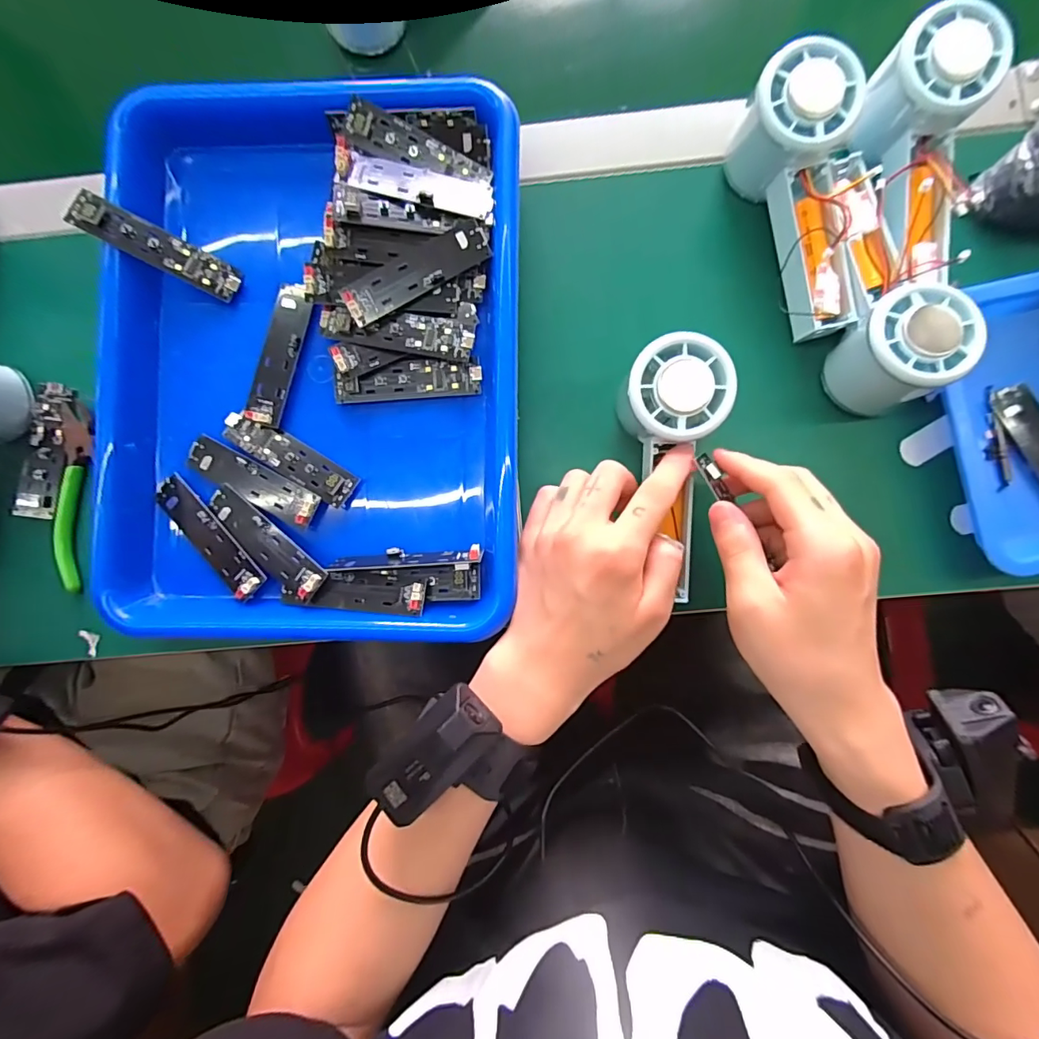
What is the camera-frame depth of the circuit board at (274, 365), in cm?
31.0
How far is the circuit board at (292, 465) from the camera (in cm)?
30.5
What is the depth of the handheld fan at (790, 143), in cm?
29.9
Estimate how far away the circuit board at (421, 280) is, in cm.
29.2
